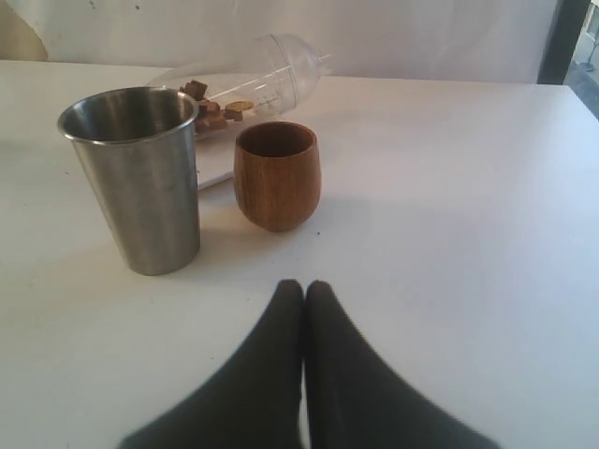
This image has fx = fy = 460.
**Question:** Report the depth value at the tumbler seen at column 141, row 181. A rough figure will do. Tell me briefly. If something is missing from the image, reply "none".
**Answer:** The depth is 29 cm.

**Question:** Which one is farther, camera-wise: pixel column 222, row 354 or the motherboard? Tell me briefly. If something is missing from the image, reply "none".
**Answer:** none

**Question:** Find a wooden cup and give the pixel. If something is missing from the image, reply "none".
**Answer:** column 278, row 178

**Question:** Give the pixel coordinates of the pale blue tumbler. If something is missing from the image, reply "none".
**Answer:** none

